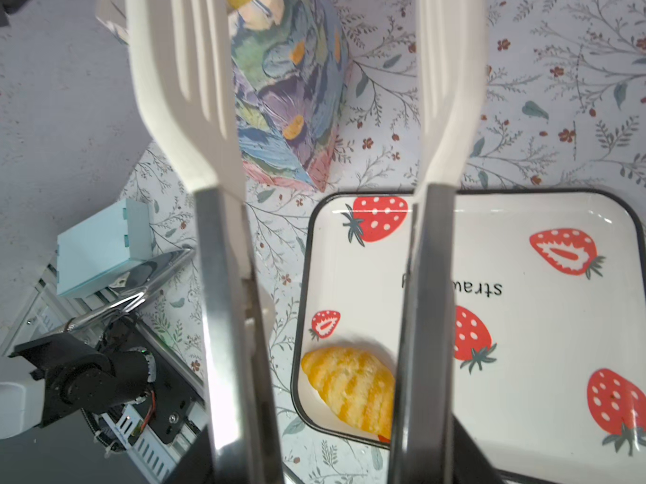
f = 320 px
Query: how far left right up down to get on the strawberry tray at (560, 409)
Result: 21.8 centimetres to the right, then 20.4 centimetres down
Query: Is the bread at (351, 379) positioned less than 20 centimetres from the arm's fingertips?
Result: no
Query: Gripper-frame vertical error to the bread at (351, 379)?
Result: 20.0 centimetres down
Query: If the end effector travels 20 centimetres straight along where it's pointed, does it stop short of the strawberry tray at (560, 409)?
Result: no
